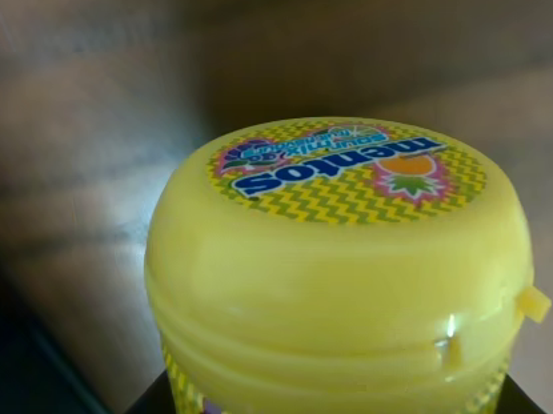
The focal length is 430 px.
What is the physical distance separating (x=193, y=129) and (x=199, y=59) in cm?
1.4

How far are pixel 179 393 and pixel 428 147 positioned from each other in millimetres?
55

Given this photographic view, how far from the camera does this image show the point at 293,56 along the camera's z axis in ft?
0.28

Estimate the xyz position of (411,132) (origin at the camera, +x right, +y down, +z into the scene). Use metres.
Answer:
(0.025, -0.014, 0.078)

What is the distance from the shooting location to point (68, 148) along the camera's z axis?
96 millimetres

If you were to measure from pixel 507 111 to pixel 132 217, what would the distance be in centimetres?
8.6

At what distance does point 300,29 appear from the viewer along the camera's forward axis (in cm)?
8.2

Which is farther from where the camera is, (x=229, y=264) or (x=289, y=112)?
(x=289, y=112)

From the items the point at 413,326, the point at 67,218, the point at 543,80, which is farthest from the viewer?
the point at 67,218

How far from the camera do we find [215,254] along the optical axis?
0.183 feet

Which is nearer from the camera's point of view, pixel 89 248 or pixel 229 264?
pixel 229 264

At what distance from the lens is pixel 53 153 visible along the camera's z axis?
9.7 centimetres

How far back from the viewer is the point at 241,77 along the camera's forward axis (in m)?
0.09

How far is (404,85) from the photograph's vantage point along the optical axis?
0.09 m

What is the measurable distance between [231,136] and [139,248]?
43mm

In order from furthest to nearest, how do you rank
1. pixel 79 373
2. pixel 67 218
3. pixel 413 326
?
1. pixel 79 373
2. pixel 67 218
3. pixel 413 326

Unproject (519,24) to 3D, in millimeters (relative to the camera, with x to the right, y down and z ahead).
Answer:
(47, -35, 78)

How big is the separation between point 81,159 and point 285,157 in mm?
51

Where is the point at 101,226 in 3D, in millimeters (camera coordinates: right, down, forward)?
(-40, 5, 105)

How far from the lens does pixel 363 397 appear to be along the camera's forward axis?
0.164 ft

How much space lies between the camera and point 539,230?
0.321 ft

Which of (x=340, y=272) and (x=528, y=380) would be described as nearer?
(x=340, y=272)
